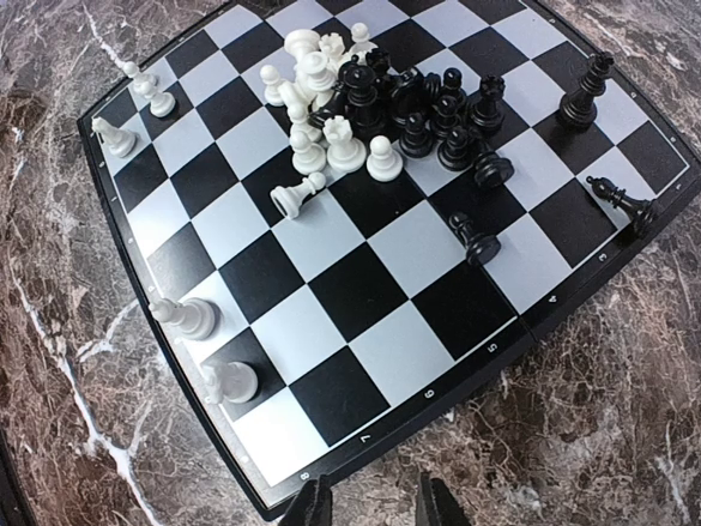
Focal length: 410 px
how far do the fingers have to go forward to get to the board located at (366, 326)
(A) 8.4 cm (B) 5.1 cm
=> A
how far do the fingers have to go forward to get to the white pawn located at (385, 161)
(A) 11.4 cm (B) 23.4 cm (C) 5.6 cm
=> A
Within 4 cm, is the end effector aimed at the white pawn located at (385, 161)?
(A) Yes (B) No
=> B
